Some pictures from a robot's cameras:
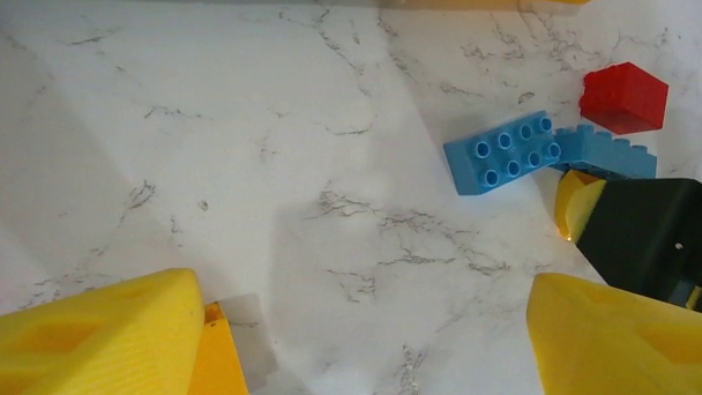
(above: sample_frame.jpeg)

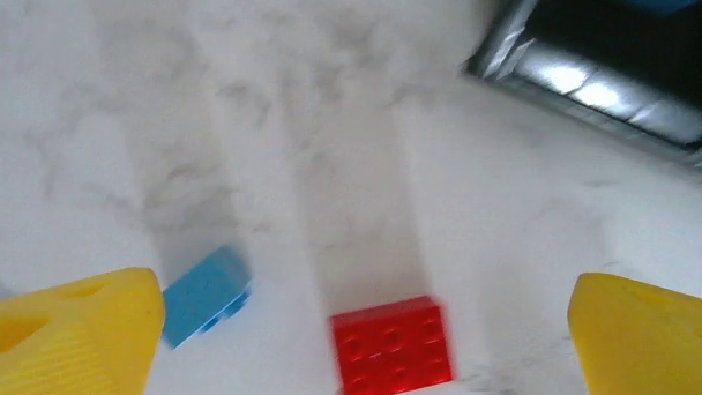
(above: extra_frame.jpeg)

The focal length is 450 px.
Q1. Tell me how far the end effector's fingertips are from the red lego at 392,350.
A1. 9.9 centimetres from the fingertips.

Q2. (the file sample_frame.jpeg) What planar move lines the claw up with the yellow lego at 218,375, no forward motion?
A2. It needs 5.7 centimetres left and 8.7 centimetres down.

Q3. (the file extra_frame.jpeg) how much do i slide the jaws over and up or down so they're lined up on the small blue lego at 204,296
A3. Move 6.0 centimetres left and 5.5 centimetres down to align with the small blue lego at 204,296.

